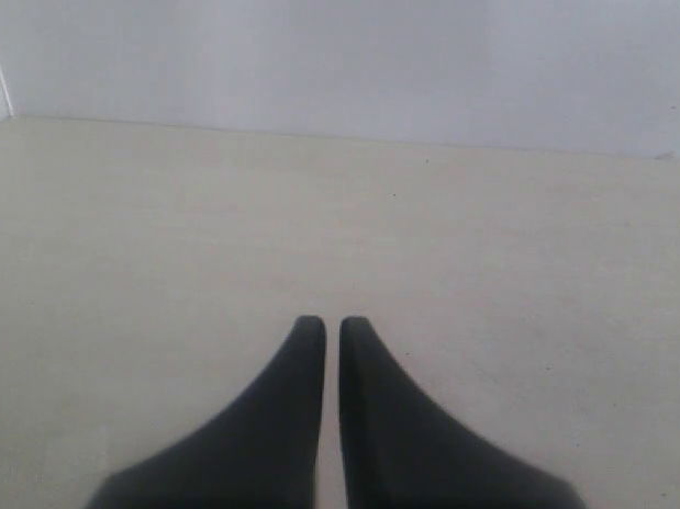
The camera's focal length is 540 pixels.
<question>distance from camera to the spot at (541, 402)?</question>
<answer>Approximately 34.5cm.</answer>
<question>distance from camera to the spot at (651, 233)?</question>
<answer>Approximately 51.7cm.</answer>
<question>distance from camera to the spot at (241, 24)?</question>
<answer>Approximately 59.3cm.</answer>
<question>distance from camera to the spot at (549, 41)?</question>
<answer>Approximately 58.6cm.</answer>
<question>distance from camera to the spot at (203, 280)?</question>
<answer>Approximately 43.3cm.</answer>
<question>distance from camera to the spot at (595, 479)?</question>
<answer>Approximately 30.3cm.</answer>
